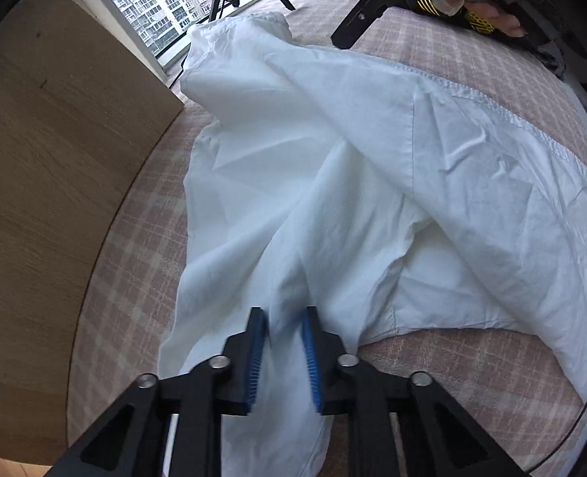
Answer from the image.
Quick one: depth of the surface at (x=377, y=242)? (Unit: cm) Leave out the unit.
11.4

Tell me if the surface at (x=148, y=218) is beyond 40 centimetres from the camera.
No.

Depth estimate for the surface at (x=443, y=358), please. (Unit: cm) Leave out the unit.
10.1

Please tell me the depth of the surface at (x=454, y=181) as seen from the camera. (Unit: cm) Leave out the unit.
8.7

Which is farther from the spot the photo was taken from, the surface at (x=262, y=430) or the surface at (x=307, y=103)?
surface at (x=307, y=103)

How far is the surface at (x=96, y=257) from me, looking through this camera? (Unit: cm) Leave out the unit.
18.5

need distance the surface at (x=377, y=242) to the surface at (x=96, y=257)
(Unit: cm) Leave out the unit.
25.2

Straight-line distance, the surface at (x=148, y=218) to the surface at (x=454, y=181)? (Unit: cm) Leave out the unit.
21.7

